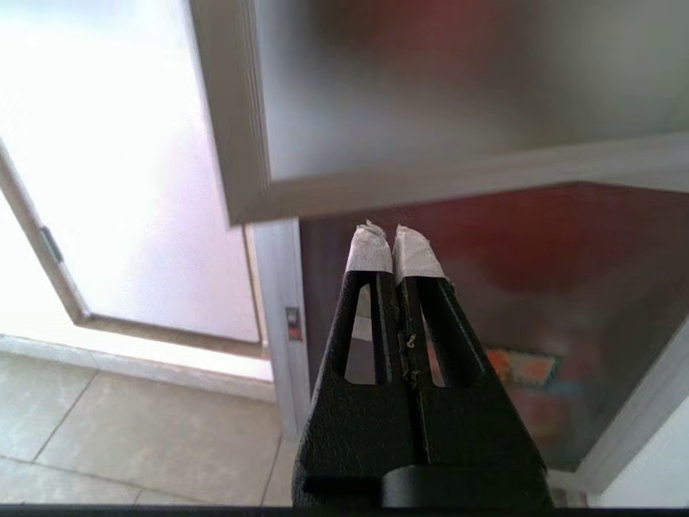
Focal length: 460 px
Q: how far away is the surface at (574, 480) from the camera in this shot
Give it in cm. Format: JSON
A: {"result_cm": 94.2}
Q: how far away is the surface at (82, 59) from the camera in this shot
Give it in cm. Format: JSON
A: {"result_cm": 80.3}
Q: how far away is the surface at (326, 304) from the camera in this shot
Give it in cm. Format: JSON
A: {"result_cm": 76.3}
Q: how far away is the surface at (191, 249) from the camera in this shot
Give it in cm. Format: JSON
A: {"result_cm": 103.8}
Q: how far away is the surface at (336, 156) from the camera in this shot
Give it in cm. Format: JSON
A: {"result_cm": 32.8}
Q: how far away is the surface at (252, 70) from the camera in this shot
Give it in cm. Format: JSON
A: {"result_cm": 27.4}
